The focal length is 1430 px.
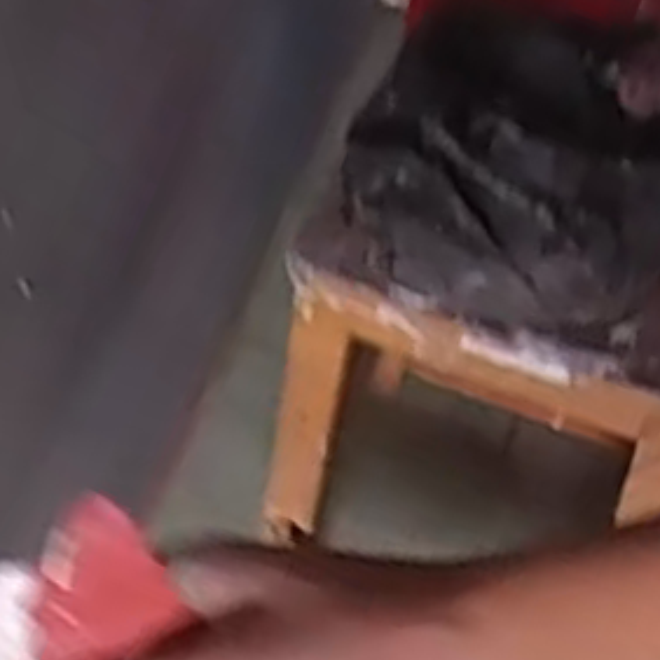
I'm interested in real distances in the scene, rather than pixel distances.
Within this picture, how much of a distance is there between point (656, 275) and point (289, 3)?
369mm

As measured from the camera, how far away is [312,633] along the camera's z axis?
0.386 meters

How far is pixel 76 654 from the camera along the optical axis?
16.32 inches

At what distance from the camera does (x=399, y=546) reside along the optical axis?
1.387 m

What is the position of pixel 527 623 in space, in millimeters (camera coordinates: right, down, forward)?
(53, 79, 384)

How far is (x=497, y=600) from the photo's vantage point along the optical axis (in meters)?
0.385

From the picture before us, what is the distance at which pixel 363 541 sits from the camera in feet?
4.494

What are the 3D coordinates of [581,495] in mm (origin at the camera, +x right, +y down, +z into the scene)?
(254, 167, 1440)

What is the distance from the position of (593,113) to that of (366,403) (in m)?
0.561

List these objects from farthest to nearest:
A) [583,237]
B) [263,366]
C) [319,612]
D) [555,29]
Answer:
[263,366] > [555,29] > [583,237] > [319,612]

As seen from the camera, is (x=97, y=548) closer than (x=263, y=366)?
Yes

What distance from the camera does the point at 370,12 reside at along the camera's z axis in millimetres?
1784

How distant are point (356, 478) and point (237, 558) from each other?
956mm

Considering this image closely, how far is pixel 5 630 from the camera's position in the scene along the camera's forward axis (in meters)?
0.411

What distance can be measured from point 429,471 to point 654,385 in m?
0.624

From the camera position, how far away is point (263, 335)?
59.09 inches

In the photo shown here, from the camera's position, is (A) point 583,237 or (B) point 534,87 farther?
(B) point 534,87

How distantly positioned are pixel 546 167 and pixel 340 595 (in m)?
0.547

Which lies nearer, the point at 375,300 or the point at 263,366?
the point at 375,300

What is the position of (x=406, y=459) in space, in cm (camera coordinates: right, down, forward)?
(7.6, 13.0, 143.1)

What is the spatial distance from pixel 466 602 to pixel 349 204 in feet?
1.660

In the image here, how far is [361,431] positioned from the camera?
56.18 inches

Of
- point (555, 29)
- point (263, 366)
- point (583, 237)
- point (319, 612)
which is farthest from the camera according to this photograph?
point (263, 366)
